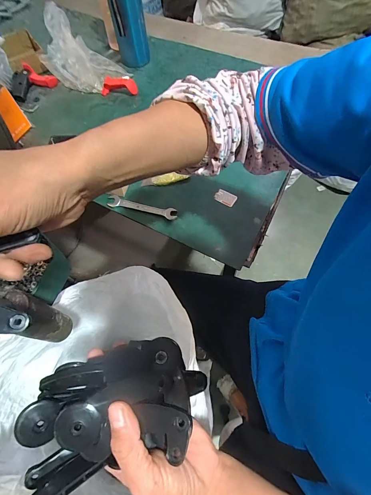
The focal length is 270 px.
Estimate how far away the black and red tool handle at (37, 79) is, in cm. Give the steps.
Endpoints: (13, 97), (55, 76)
True span ≈ 10.7 cm
Span in the image = sqrt((55 - 13)^2 + (97 - 76)^2) = 47 px
Distance from the camera = focal length * true span / span in the image = 270 * 10.7 / 47 = 61.5 cm
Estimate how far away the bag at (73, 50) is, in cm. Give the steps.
Endpoints: (46, 1), (128, 79)
True span ≈ 26.3 cm
Span in the image = sqrt((128 - 46)^2 + (79 - 1)^2) = 113 px
Distance from the camera = focal length * true span / span in the image = 270 * 26.3 / 113 = 62.8 cm
